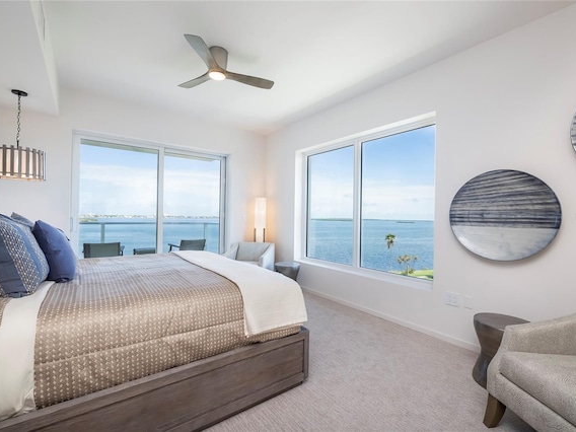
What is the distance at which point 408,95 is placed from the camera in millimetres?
3114

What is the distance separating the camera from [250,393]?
1765mm

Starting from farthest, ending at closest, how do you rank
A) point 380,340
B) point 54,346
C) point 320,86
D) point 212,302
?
point 320,86 → point 380,340 → point 212,302 → point 54,346

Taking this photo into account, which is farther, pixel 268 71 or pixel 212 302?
pixel 268 71

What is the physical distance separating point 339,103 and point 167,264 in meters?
3.00

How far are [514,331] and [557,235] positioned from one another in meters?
1.07

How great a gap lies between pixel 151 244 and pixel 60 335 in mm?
3381

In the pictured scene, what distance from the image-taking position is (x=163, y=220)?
4.51 metres

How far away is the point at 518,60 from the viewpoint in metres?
2.34

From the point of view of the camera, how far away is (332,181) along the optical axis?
440cm

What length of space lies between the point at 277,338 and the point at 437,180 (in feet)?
7.29

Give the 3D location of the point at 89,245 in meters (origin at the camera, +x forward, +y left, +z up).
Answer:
(3.74, 2.62, -0.39)

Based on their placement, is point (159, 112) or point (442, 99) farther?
point (159, 112)

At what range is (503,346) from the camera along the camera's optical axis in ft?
5.31

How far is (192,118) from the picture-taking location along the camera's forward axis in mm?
4572

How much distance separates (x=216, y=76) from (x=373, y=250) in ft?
9.02

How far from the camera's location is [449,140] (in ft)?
9.10

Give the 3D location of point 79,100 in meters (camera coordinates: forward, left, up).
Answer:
(3.67, 2.70, 1.49)

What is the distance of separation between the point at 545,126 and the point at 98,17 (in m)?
3.60

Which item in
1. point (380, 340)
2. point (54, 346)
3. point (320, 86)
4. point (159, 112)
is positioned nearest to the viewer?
point (54, 346)

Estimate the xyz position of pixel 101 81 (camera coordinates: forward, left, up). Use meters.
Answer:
(3.35, 2.20, 1.59)

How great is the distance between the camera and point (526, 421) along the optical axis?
1399mm
